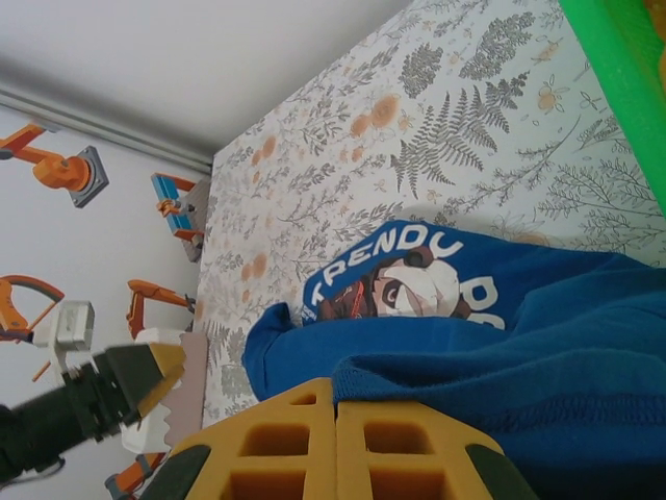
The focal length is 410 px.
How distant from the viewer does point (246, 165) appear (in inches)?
29.06

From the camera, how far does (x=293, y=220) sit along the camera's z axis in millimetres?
580

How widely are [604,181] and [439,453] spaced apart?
0.29 meters

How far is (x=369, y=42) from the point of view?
0.53 metres

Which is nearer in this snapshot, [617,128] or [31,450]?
[617,128]

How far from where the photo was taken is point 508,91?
35.8cm

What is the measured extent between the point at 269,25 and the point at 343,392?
606 millimetres

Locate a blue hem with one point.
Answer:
[437,380]

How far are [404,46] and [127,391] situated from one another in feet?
1.52

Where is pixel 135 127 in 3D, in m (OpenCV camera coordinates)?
(-0.404, -0.248, 0.831)

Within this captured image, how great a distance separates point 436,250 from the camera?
33.6cm

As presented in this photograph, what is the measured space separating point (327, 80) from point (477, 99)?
27.1 cm

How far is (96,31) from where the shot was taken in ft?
2.00

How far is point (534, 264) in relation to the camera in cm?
28.4

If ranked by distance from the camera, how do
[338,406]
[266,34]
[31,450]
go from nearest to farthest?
[338,406] < [31,450] < [266,34]

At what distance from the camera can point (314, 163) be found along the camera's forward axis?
0.57 m

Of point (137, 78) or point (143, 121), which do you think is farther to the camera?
point (143, 121)

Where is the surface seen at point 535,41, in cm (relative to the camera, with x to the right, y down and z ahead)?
(17.2, -17.8, 34.7)
